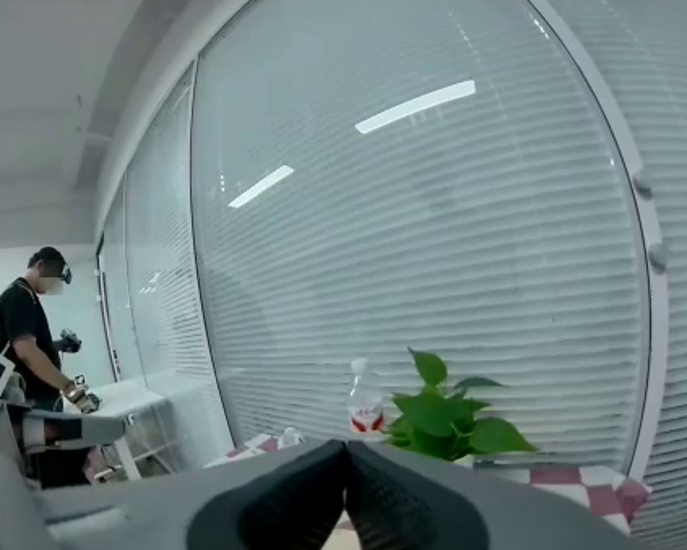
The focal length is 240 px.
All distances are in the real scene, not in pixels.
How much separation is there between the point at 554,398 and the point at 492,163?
0.38 m

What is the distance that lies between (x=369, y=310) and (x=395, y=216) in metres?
0.18

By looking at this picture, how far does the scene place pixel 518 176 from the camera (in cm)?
32.1

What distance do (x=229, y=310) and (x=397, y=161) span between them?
590 millimetres

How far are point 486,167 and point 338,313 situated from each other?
1.207ft

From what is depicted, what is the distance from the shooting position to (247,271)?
639 mm

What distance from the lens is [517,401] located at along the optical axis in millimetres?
305

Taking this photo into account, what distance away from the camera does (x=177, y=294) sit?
88.2 centimetres

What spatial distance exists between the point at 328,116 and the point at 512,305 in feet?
1.70

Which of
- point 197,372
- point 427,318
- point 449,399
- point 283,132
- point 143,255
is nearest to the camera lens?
point 449,399

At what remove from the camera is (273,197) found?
59.0cm

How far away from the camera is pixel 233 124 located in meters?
0.70

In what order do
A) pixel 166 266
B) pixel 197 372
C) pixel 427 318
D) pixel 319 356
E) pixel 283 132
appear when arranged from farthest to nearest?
pixel 166 266 → pixel 197 372 → pixel 283 132 → pixel 319 356 → pixel 427 318

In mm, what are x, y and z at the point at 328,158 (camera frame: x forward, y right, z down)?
(506, -31, -247)

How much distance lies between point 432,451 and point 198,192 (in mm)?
978

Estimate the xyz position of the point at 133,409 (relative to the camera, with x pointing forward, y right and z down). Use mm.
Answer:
(958, -1152, 680)

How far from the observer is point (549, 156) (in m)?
0.29

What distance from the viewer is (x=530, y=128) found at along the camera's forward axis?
1.012ft

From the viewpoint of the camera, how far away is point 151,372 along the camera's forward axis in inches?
47.34

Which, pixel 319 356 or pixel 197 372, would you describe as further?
pixel 197 372

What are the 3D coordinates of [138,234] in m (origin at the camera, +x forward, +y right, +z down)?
(1.219, -1.197, -0.282)

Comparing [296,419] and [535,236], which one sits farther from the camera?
[296,419]

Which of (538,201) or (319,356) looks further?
(319,356)
